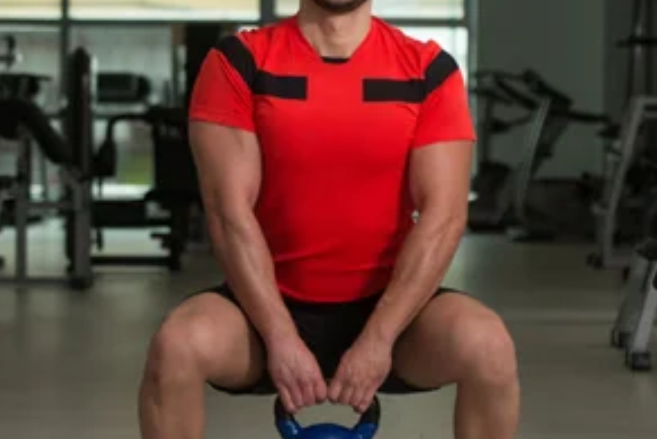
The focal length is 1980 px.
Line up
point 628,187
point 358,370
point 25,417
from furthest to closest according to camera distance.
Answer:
point 628,187 → point 25,417 → point 358,370

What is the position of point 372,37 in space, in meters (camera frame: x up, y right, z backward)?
(0.26, 0.06, -2.83)

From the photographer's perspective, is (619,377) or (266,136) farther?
(619,377)

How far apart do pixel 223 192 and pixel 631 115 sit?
713 cm

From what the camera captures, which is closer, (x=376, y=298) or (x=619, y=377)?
(x=376, y=298)

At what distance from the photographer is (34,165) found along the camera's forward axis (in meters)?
16.4

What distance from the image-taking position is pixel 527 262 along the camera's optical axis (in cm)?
1042

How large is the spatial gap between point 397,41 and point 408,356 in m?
0.45

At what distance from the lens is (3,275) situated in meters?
8.86

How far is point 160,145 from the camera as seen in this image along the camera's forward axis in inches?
400

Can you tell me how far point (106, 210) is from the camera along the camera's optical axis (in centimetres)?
1035

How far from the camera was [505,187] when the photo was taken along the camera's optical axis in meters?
14.1

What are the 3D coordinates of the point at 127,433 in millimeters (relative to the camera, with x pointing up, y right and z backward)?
(-469, -442, -4334)

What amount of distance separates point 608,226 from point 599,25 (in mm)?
6696

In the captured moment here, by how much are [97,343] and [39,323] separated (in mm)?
747

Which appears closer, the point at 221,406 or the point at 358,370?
the point at 358,370

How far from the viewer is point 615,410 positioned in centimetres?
476

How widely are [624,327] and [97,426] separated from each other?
2.32 metres

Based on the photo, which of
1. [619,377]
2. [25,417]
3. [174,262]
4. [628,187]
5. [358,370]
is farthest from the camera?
[628,187]

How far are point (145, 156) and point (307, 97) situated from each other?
14430 millimetres

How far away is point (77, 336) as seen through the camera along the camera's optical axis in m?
6.46

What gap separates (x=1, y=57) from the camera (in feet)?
30.2

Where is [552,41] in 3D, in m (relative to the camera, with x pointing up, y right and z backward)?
(1.46, 1.84, -16.24)
